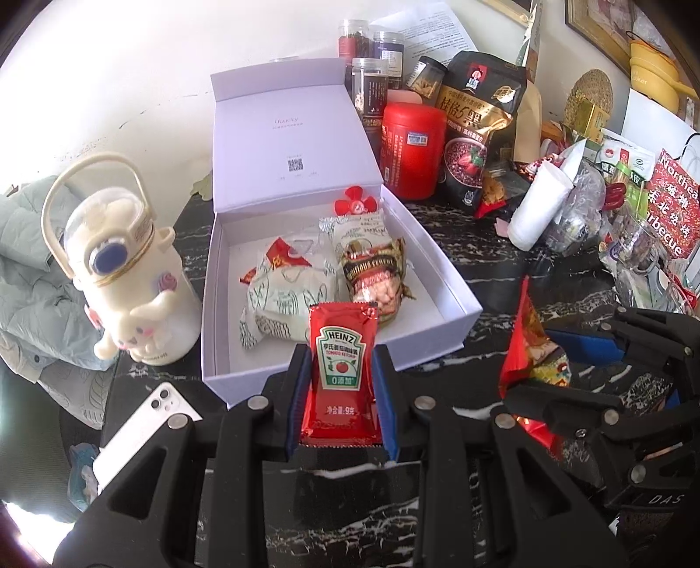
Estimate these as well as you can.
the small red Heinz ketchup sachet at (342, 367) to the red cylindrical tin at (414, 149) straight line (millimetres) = 347
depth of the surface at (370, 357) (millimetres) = 116
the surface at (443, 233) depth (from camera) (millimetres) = 364
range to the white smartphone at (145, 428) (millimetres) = 165
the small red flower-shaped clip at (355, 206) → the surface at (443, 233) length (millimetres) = 139
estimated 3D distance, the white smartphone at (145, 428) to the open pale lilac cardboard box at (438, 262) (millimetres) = 324
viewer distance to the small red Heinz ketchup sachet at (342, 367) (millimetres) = 122
